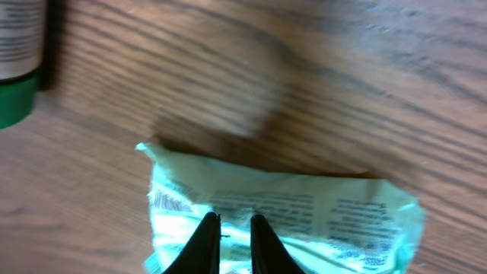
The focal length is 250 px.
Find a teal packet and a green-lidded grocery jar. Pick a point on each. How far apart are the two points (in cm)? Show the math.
Teal packet: pixel (347, 221), depth ≈ 10.1 cm
Green-lidded grocery jar: pixel (23, 12), depth ≈ 9.5 cm
Gap in the image plane ≈ 15.2 cm
Depth gap = 10.1 - 9.5 = 0.6 cm
Straight-line distance = sqrt(gap in the image plane^2 + depth gap^2) = sqrt(15.2^2 + 0.6^2) = 15.2 cm
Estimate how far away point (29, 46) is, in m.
0.10
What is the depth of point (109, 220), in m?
0.16
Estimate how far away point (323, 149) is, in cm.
11.0
